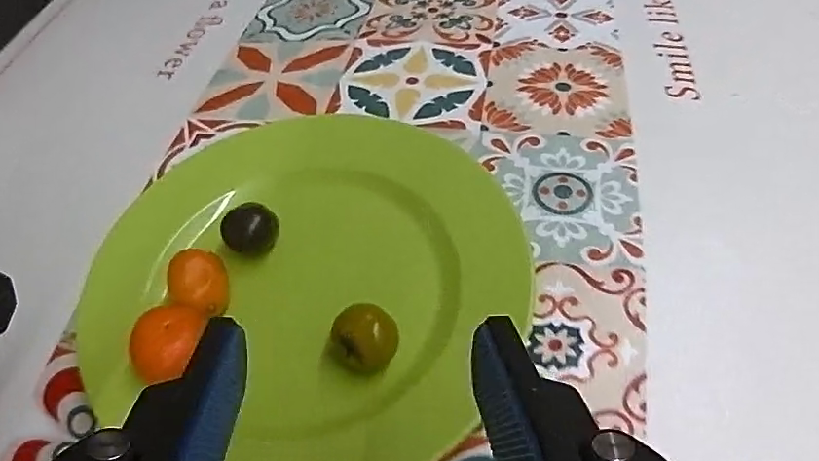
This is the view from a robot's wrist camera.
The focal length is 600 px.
For the dark plum to end up at the green plate @ (x=408, y=202), does it shift right or left?
(A) right
(B) left
A
vertically in the picture, does the olive-green fruit @ (x=363, y=336) go down or up to reach the dark plum?
(A) up
(B) down
A
To land on the green plate @ (x=408, y=202), should the olive-green fruit @ (x=363, y=336) move up or down on screen?
(A) up
(B) down
A
I'm curious, is the olive-green fruit @ (x=363, y=336) narrower than 2 in?
(A) No
(B) Yes
B
